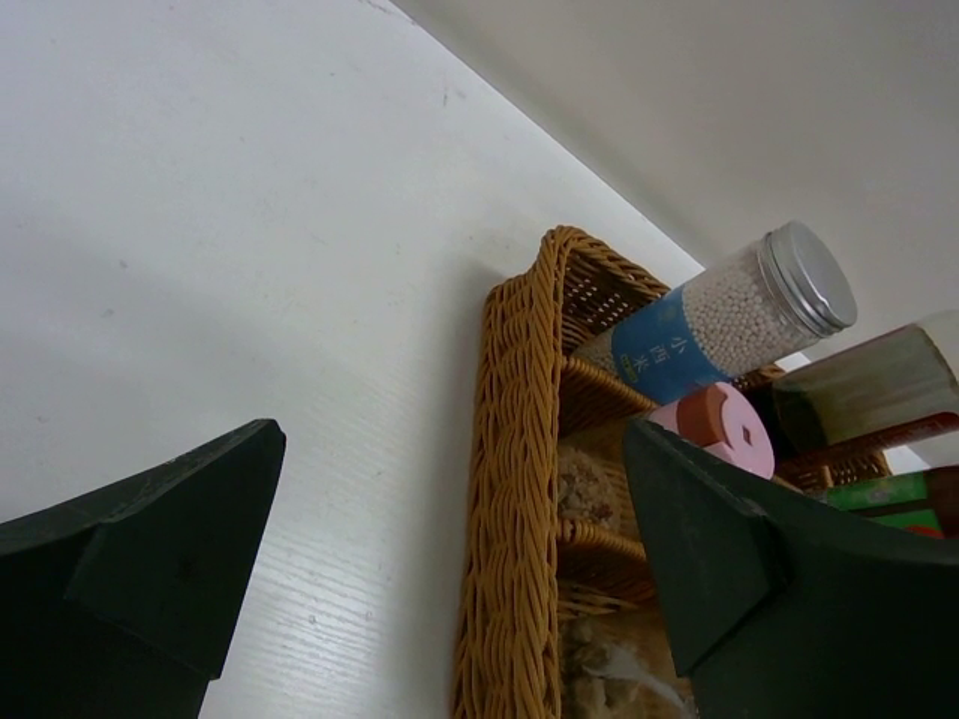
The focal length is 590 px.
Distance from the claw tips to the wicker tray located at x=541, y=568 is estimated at ten centimetres.
